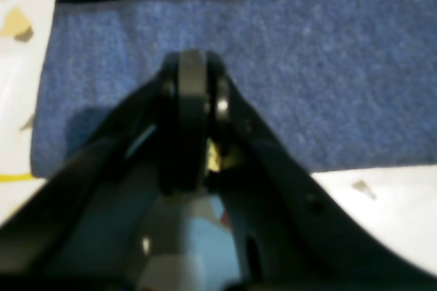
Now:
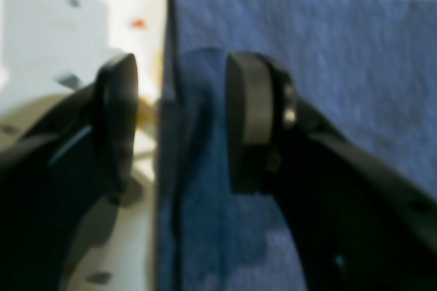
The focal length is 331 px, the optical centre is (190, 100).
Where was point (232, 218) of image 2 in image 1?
out of view
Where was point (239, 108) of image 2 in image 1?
on the gripper
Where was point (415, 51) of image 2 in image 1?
out of view
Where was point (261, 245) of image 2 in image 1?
out of view
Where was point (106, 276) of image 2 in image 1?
out of view
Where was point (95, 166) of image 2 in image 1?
on the gripper
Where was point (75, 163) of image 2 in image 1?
on the gripper
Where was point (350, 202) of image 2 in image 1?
on the gripper
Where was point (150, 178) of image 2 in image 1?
out of view
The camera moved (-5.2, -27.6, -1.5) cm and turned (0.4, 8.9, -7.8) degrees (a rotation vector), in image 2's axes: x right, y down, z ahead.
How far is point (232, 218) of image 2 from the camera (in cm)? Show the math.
Same point in image 1: out of view, so can't triangulate
Estimated depth ≈ 12.9 cm
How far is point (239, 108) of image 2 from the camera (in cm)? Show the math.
Same point in image 1: it moves with the camera, so can't triangulate
Estimated depth ≈ 9.4 cm
